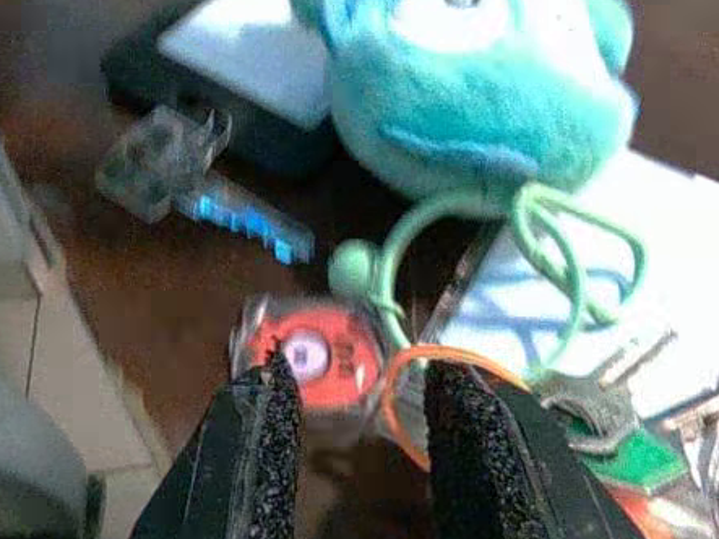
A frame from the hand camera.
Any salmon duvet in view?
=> nope
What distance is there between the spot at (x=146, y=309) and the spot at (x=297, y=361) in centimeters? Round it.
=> 4 cm
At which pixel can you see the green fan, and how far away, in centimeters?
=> I can't spot any green fan.
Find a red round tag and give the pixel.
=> (x=307, y=356)
